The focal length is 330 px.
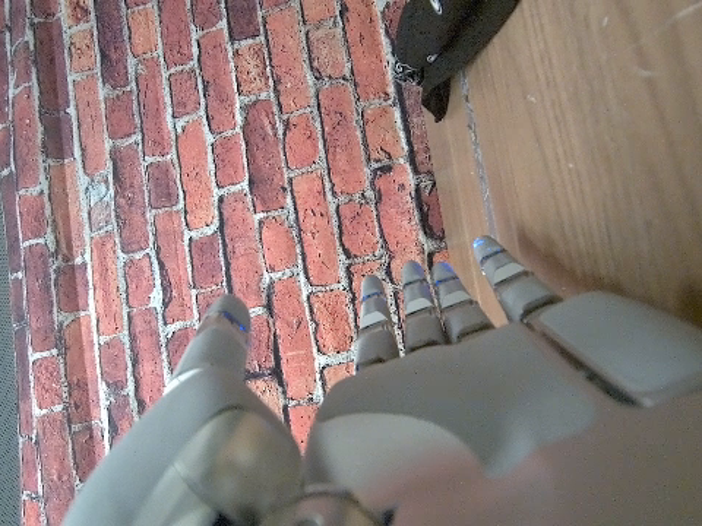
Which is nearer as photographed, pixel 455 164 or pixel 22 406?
pixel 455 164

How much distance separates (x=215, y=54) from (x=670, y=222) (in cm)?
71.2

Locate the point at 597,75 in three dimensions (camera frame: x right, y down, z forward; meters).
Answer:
(0.080, -0.056, 0.105)

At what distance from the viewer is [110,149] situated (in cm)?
64.1

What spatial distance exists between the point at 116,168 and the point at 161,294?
0.246 metres

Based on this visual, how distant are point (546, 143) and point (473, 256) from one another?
0.205m

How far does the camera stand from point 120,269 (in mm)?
612

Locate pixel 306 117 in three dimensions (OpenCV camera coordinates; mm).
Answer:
(-76, -230, 569)

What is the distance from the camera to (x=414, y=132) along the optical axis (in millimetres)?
539

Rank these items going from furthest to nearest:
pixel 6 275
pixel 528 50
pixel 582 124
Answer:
pixel 6 275 > pixel 528 50 > pixel 582 124

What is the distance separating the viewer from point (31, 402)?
610 mm

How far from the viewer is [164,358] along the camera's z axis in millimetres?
577

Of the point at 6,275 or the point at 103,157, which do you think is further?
the point at 6,275

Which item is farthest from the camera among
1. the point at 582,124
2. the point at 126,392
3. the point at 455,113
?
the point at 126,392

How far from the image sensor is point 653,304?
9.6 cm

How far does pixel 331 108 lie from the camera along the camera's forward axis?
0.564m

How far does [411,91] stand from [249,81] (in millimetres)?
290

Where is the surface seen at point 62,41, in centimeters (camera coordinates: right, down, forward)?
(-58.5, -41.3, 68.6)

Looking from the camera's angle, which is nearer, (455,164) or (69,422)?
(455,164)

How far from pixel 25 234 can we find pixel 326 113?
61.6cm

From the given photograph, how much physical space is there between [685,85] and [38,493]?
92.2cm

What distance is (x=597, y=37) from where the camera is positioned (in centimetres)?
10.2

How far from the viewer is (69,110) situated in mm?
668
